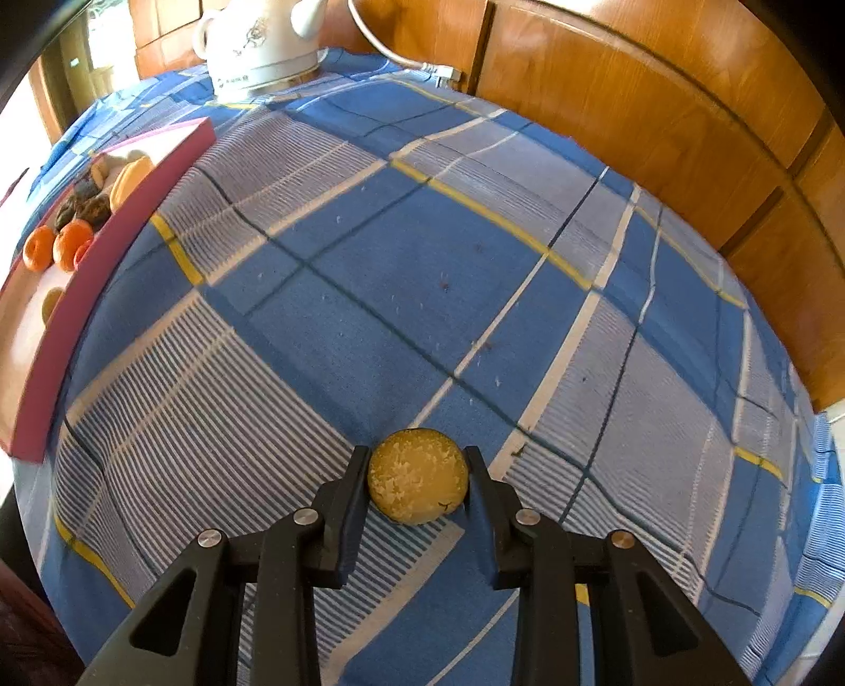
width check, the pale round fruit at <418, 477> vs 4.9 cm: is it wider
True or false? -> false
